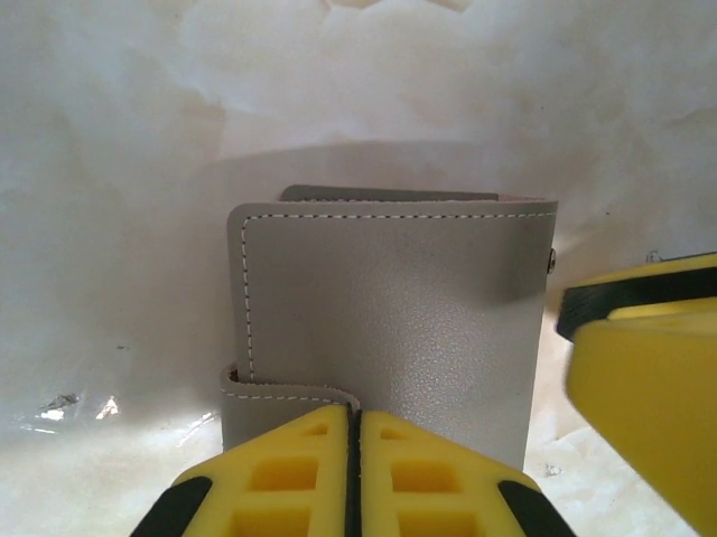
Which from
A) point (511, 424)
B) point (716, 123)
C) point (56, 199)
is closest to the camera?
point (56, 199)

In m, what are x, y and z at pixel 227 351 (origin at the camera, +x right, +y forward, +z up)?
(-0.031, 0.110, -0.020)

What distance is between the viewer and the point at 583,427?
0.154 metres

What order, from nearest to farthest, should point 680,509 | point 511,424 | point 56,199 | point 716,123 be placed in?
point 680,509
point 56,199
point 511,424
point 716,123

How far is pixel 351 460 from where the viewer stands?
71 mm

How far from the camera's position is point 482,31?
111 millimetres

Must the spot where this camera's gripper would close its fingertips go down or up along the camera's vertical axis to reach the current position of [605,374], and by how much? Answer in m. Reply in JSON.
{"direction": "up", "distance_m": 0.017}

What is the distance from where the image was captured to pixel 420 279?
9.7 cm

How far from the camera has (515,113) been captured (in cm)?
11.9

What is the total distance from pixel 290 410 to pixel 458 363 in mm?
41

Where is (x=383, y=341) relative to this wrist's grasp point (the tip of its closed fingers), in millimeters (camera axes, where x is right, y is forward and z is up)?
(7, 6, 19)

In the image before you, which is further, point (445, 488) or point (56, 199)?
point (56, 199)

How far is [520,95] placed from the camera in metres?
0.119

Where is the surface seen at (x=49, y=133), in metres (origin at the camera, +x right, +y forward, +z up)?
(-0.061, 0.089, 0.028)

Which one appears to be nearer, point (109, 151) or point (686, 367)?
point (686, 367)

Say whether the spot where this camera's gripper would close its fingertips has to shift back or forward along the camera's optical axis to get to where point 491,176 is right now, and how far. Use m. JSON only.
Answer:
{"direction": "forward", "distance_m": 0.027}

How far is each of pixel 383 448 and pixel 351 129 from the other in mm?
73

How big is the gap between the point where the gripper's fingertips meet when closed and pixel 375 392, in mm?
11

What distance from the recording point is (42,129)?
0.289ft

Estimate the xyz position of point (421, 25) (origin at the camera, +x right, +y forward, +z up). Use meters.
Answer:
(0.017, 0.107, 0.060)

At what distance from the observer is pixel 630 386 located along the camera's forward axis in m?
0.070

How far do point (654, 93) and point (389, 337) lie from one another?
0.370 feet

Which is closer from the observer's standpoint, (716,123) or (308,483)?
(308,483)

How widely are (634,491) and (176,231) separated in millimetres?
192

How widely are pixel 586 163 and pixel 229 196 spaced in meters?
0.103

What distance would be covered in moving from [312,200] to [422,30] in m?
0.050

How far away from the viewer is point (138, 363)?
104 mm
